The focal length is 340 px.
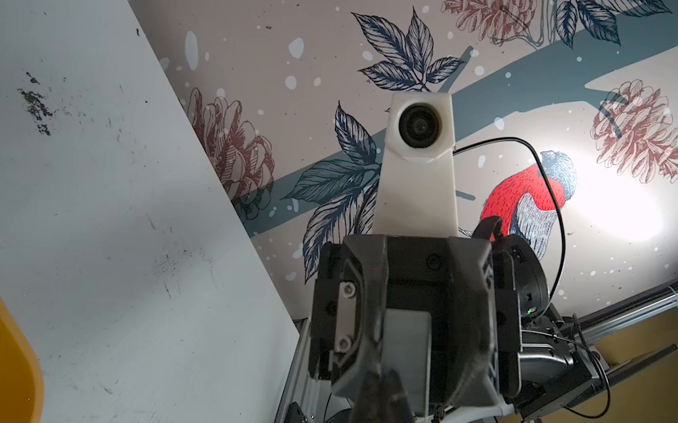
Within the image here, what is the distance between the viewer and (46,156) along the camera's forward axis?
14.87 inches

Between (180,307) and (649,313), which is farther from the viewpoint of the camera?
(649,313)

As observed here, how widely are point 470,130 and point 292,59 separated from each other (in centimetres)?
36.9

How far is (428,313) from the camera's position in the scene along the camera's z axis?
158 mm

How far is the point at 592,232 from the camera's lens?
2.249ft

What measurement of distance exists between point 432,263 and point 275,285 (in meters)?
0.686

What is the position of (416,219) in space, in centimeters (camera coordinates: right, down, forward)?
(4.3, 0.4, 18.4)

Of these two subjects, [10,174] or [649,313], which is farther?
[649,313]

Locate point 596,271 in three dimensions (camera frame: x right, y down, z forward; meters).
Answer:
(0.576, 0.125, 0.717)

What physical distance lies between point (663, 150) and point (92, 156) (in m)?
0.949

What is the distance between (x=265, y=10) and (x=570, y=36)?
1.871 feet

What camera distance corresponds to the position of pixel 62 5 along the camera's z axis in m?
0.471

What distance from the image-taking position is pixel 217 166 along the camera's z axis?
744mm

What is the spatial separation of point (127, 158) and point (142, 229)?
3.76 inches

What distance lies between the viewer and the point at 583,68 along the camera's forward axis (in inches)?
23.01

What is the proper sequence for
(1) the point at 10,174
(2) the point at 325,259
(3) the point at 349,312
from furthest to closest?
(1) the point at 10,174, (2) the point at 325,259, (3) the point at 349,312

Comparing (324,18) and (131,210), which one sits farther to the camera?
(324,18)

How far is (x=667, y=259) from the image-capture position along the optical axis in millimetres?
695

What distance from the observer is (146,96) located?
0.569m

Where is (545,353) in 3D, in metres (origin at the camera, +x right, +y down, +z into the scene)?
(0.213, 0.136, 0.341)

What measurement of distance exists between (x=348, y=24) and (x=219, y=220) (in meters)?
0.409

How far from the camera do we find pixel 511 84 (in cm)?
61.1

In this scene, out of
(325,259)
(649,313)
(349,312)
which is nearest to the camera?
(349,312)
